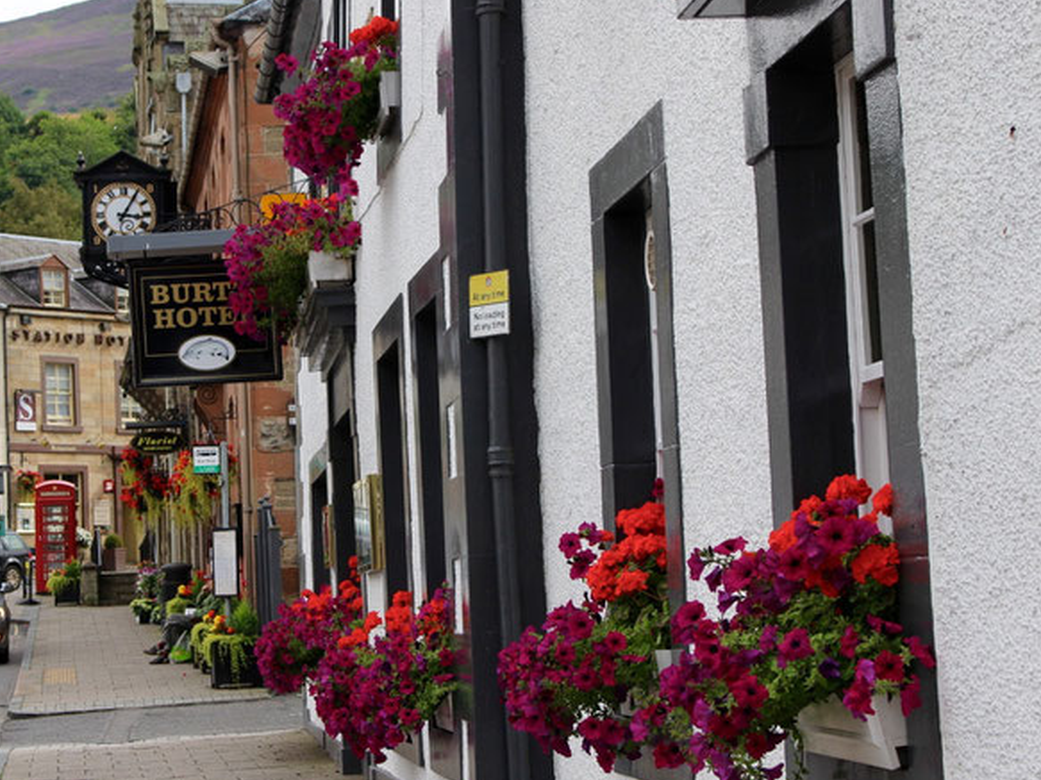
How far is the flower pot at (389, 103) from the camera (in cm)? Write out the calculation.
Edges: (390, 69), (388, 136)
Physical size ≈ 37.5 cm
Size in pixels = √((390 − 388)² + (136 − 69)²) = 67 px
Focal length ≈ 2020 px
Depth = focal length × physical size / size in pixels = 2020 × 37.5 / 67 = 1130.6 cm
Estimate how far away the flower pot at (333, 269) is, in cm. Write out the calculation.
Edges: (307, 269), (354, 269)
Physical size ≈ 32.2 cm
Size in pixels = 354 − 307 = 47 px
Depth = focal length × physical size / size in pixels = 2020 × 32.2 / 47 = 1383.9 cm
